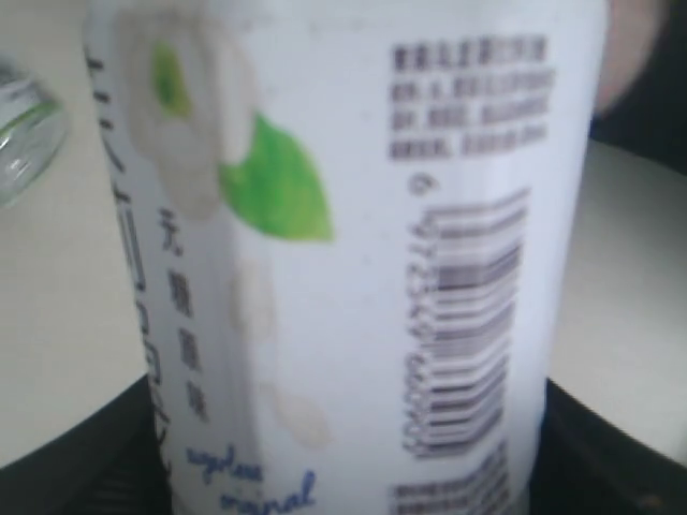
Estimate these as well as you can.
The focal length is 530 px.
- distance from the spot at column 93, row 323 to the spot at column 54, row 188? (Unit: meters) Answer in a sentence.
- The Euclidean distance from the spot at column 93, row 323 to the spot at column 54, row 188 measures 0.080 meters.
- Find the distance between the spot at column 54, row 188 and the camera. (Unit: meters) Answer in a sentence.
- The spot at column 54, row 188 is at a depth of 0.298 meters.
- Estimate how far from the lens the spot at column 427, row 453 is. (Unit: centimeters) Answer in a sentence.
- The spot at column 427, row 453 has a depth from the camera of 6.1 centimeters.
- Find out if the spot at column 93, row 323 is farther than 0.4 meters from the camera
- no
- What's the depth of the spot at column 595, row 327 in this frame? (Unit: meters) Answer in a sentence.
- The camera is separated from the spot at column 595, row 327 by 0.334 meters.
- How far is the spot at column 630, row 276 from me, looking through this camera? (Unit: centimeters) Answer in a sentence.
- Measured from the camera, the spot at column 630, row 276 is 33.2 centimeters away.
